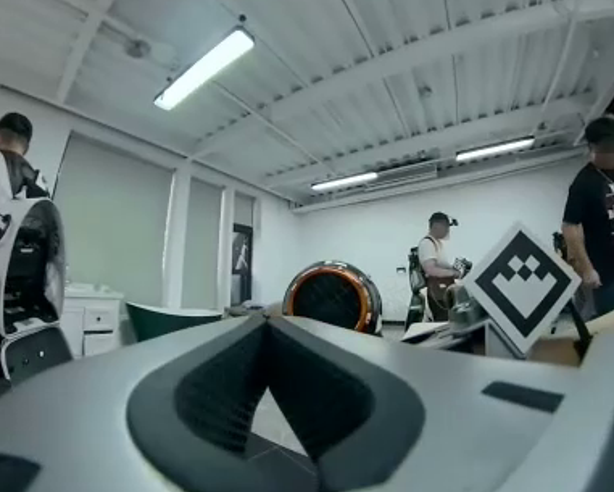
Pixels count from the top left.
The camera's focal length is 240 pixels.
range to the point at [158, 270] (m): 3.04
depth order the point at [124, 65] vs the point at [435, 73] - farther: point at [435, 73]
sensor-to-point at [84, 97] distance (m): 1.70
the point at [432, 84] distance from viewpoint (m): 2.16
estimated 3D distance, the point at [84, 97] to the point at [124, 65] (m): 0.84
